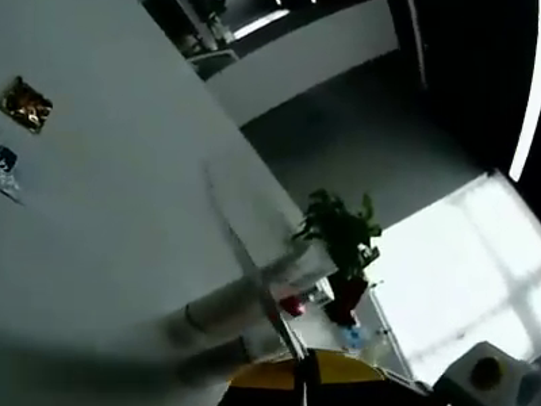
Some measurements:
**Question:** Guess how far the white table near x=100, y=252 is from the lens. Report lengths in inches. Format: JSON
**Answer:** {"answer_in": 9.7}

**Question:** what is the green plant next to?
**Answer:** The green plant is next to the bright white panel or window on the right.

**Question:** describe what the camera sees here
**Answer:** A tilted, dim view of a pale tabletop with a couple of small items on it, a leafy green plant near its edge, a bright white area at right and yellow-and-black gripper parts at the bottom.

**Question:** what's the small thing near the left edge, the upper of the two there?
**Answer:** It's a small shiny item in brown and gold tones, maybe a wrapped snack.

